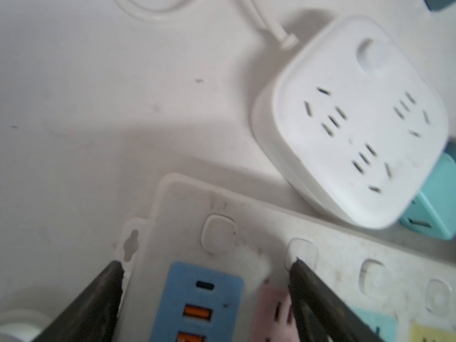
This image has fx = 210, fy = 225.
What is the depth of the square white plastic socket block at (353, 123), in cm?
11.4
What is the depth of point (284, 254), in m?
0.10
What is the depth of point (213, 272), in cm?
8.9
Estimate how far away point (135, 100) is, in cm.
12.1
